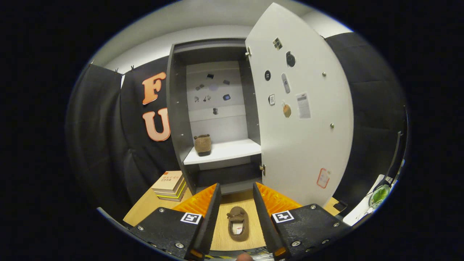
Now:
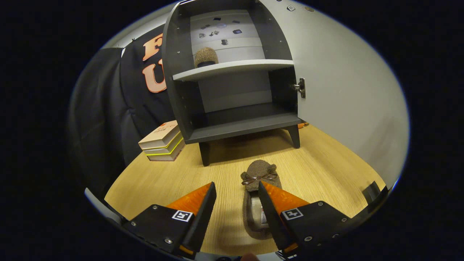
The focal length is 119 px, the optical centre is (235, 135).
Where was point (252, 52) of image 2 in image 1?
[237, 122]
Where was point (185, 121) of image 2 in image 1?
[191, 186]
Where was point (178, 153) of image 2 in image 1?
[181, 198]
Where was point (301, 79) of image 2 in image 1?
[263, 165]
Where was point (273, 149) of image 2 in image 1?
[246, 199]
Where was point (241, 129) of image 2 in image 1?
[225, 192]
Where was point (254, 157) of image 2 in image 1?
[235, 204]
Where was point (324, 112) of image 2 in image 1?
[273, 187]
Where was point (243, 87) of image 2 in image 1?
hidden
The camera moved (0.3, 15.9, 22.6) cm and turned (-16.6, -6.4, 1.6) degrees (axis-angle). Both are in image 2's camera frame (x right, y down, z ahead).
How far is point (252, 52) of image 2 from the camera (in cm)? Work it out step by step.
In image 1: (237, 122)
Lens distortion: too large to triangulate
Estimated depth ≈ 43.3 cm
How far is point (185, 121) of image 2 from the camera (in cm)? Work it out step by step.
In image 1: (191, 186)
Lens distortion: too large to triangulate
Estimated depth ≈ 29.2 cm
